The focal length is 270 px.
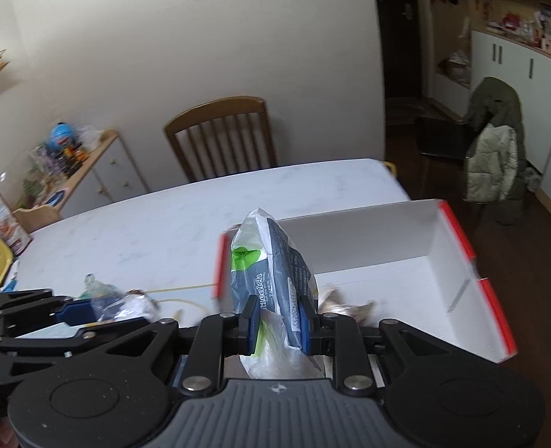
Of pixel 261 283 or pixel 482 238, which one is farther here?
pixel 482 238

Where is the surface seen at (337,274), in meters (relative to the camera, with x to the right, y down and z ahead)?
(0.088, 0.071, 0.382)

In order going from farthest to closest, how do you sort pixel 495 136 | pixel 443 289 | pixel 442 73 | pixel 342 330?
pixel 442 73, pixel 495 136, pixel 443 289, pixel 342 330

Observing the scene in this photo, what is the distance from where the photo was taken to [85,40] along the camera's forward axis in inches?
31.83

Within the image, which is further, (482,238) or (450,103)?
(450,103)

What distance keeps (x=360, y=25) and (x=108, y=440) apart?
129.6 cm

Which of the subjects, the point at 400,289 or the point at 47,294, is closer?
the point at 47,294

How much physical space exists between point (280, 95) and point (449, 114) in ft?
6.65

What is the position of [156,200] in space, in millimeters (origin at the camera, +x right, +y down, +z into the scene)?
(-291, -60, 631)

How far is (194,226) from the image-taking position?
20.79 inches

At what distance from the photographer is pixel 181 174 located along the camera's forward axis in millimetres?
1367

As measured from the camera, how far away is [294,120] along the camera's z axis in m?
1.21

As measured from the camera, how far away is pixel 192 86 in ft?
3.49

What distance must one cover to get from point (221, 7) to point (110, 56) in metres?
0.53

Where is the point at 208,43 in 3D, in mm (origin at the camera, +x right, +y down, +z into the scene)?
(-275, -750, 939)

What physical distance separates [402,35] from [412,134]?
1125 millimetres

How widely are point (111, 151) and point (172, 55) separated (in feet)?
1.70

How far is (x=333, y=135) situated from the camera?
1271 mm

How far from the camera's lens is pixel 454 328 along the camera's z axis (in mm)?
277

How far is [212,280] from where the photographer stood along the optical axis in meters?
0.42

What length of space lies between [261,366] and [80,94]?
145.4cm

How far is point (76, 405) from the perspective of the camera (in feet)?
0.12

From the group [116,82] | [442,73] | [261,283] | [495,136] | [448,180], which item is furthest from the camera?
[442,73]
